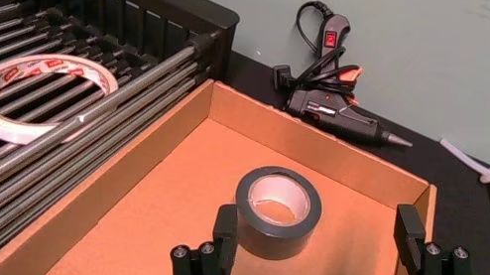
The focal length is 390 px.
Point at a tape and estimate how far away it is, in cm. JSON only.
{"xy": [278, 203], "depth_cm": 29.3}
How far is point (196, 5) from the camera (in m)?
0.323
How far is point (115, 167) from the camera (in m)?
0.238
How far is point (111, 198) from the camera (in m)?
0.248
